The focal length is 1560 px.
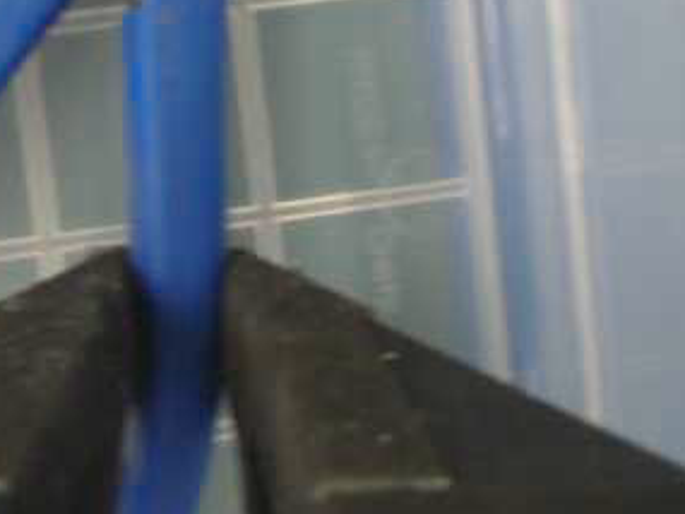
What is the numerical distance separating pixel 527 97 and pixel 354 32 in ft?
0.072

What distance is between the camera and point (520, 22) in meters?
0.184

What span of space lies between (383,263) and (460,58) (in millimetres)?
25

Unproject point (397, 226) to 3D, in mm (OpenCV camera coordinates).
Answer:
(6, -4, 185)

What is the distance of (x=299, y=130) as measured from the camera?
0.182 m

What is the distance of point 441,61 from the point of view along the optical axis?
183 millimetres

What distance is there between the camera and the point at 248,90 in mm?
180

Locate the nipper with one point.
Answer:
(181, 99)

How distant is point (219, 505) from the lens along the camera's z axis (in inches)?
7.30

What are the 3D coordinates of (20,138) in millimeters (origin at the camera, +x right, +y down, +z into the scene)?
(-37, -14, 176)

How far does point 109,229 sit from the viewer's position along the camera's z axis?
0.587ft

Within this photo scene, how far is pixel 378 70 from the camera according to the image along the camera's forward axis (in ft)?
0.597

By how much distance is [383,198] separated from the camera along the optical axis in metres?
0.185
